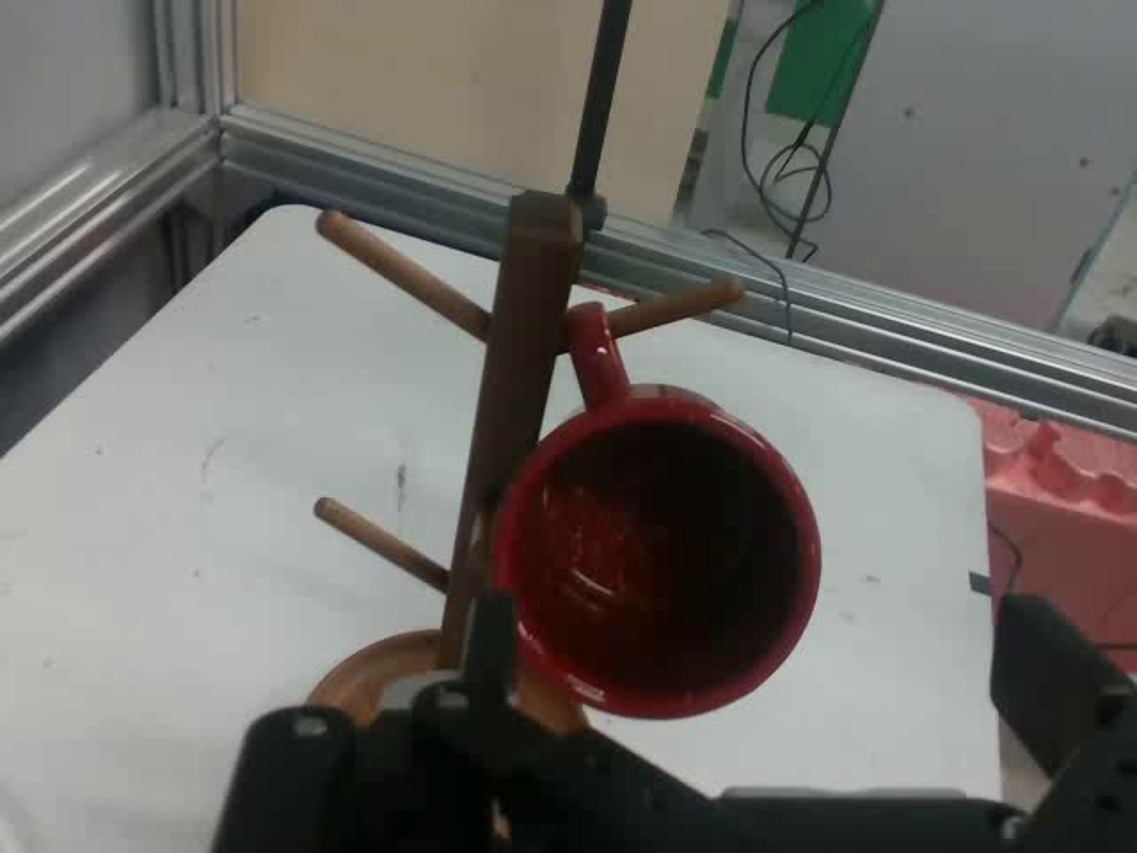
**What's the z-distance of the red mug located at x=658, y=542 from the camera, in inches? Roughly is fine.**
16 in.

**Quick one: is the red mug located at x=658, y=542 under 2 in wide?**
No.

